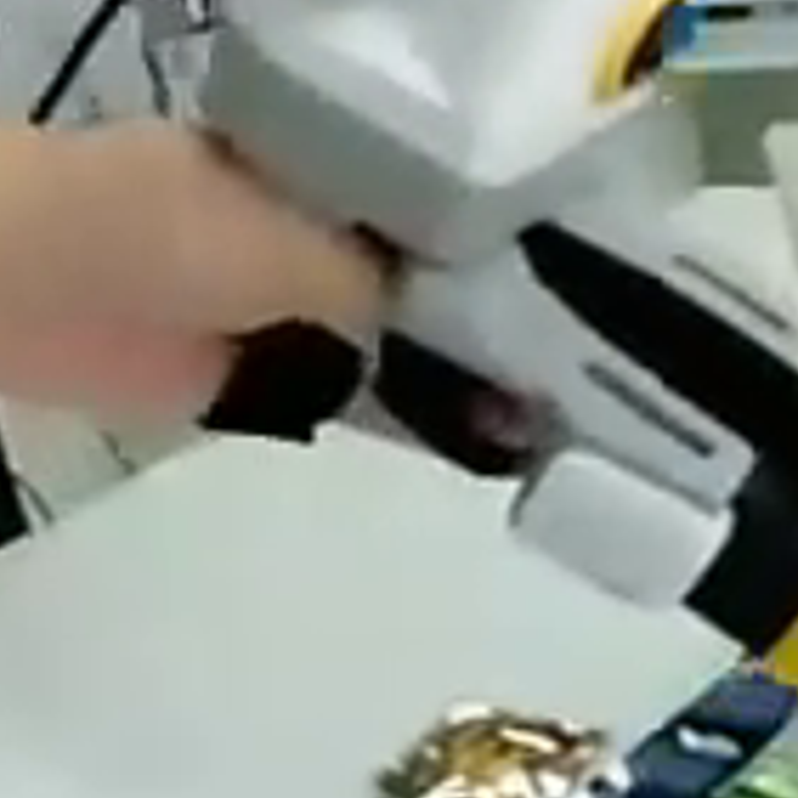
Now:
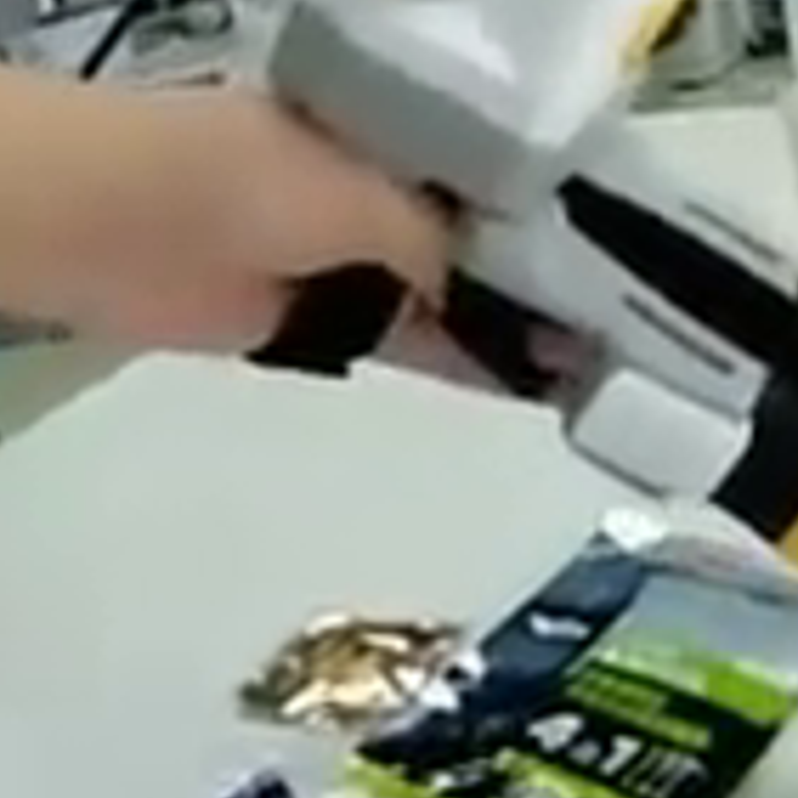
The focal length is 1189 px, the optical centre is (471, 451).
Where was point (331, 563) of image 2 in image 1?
[473, 649]
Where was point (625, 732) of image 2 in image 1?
out of view
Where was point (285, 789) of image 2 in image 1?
out of view
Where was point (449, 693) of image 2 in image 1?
out of view
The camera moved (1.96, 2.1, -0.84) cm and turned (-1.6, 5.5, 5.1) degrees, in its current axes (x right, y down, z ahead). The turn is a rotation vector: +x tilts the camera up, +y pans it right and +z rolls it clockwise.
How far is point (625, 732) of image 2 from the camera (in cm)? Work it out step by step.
Match in image 1: out of view, so can't triangulate
Depth ~ 34.0 cm
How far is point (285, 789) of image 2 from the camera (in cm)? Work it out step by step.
Match in image 1: out of view, so can't triangulate
Depth ~ 35.1 cm
